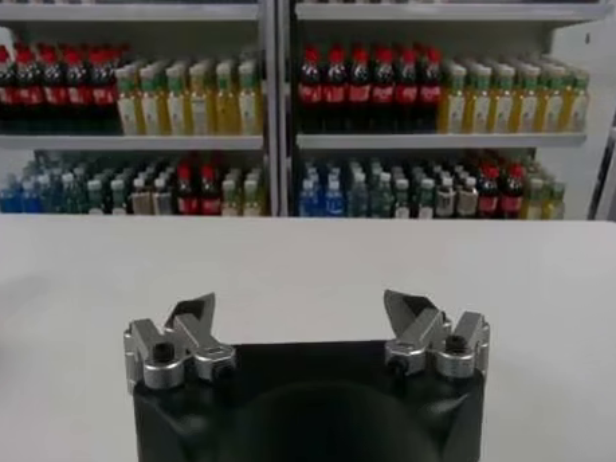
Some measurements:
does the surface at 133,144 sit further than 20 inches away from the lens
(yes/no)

Yes

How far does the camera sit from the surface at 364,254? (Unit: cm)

49.4 centimetres

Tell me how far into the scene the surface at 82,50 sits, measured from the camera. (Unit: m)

1.329 metres

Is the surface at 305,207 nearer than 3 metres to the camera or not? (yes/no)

Yes

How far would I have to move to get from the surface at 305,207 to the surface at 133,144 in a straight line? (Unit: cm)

54.2 centimetres

